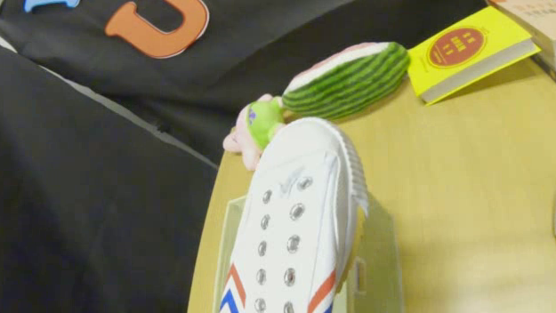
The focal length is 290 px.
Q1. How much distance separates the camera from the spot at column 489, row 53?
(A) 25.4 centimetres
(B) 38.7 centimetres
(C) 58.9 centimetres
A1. B

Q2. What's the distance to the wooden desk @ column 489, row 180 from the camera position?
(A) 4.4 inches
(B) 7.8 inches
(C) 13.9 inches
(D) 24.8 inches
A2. C

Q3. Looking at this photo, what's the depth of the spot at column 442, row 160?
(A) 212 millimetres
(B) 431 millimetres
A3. B

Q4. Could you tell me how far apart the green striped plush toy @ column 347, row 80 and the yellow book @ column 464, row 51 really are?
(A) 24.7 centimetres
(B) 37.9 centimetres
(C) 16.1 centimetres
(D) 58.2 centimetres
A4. A

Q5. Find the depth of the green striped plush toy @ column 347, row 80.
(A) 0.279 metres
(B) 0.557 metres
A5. B

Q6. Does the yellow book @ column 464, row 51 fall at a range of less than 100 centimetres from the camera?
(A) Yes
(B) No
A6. A

